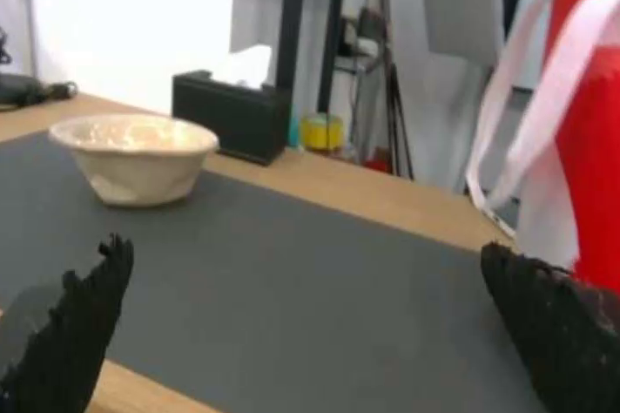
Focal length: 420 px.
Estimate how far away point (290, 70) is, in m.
0.976
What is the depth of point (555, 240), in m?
0.311
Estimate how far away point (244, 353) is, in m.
0.369
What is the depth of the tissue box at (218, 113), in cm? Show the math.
Actual size ≈ 21.6 cm
Opposite edges: (173, 103), (288, 130)
Size in pixels = √((288 − 173)² + (130 − 103)²) = 118 px
Depth = focal length × actual size / size in pixels = 420 × 21.6 / 118 = 76.9 cm
